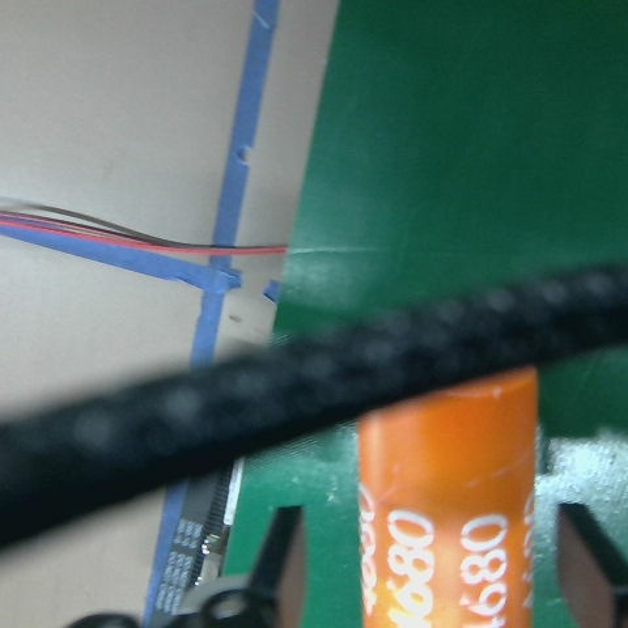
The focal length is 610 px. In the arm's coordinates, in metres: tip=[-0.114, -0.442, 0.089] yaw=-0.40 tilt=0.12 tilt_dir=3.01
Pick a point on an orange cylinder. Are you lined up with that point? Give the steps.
Orange cylinder: pixel (448, 454)
Where the gripper would land: (427, 533)
Offset right in the picture ≈ 0.005 m
Offset up in the picture ≈ 0.028 m
Picture right, in the arm's axes = (cos(yaw), sin(yaw)) = (cos(-0.40), sin(-0.40)) = (0.921, -0.389)
Picture up, in the arm's axes = (-sin(yaw), cos(yaw)) = (0.389, 0.921)
Move = offset right × picture right + offset up × picture up = 0.005 × (0.921, -0.389) + 0.028 × (0.389, 0.921) = (0.015, 0.024) m
Target = tip + move = (-0.114, -0.442) + (0.015, 0.024) = (-0.099, -0.418) m
Length of the move = √(0.015² + 0.024²) = 0.028 m
Lined up (within 0.02 m)? 0.028 ≥ 0.02, so no
